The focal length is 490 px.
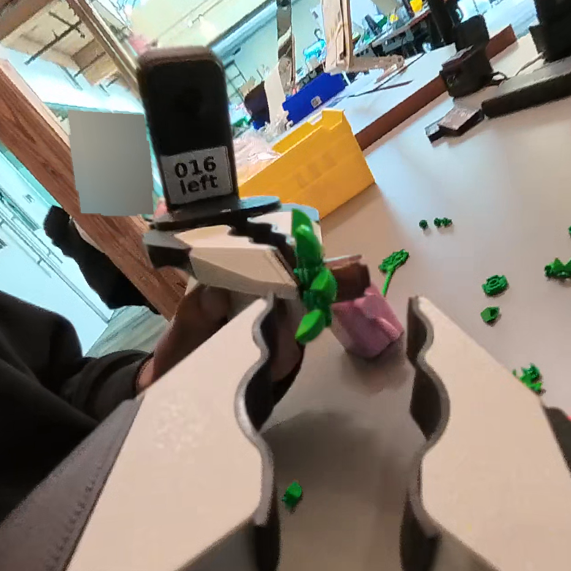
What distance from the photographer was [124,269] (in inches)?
84.32

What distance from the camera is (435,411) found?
0.306ft

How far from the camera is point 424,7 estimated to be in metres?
4.20

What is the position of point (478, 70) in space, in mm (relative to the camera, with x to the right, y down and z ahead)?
(301, -322, 766)

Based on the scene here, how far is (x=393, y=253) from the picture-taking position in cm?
44.1

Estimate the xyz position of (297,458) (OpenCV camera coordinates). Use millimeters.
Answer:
(9, 106, 289)

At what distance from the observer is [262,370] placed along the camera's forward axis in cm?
10.2

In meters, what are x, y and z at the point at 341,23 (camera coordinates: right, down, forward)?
(0.155, -0.648, 1.324)

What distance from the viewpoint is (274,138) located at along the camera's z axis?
84.96 inches

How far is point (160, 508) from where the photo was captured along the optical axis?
0.235 feet

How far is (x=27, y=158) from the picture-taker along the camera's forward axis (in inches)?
79.51

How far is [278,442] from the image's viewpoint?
0.32 meters
